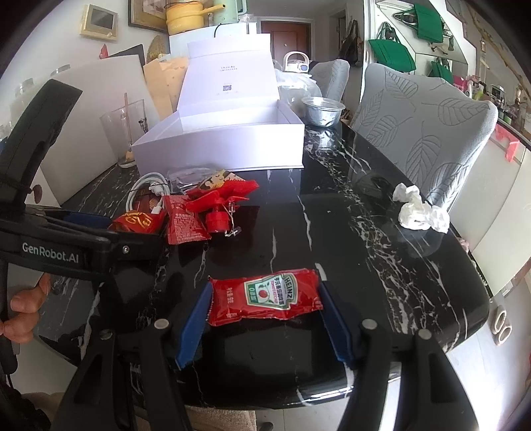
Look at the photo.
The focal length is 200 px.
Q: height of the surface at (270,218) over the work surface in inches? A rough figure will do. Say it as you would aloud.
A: Zero inches.
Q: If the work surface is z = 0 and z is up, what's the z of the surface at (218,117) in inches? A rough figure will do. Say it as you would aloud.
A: One inch.
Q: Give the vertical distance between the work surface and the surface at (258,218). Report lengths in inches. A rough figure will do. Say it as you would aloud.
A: Zero inches.
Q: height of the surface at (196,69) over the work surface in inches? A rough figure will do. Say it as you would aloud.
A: Six inches.
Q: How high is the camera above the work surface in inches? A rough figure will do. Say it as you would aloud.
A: Five inches.
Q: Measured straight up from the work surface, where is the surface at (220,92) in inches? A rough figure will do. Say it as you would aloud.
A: Three inches.
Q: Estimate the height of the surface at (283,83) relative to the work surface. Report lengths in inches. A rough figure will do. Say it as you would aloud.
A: Four inches.
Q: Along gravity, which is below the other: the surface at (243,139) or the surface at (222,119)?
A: The surface at (222,119).
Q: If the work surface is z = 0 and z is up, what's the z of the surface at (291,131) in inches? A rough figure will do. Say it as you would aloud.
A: Two inches.
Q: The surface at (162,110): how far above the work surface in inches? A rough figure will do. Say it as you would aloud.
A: Two inches.
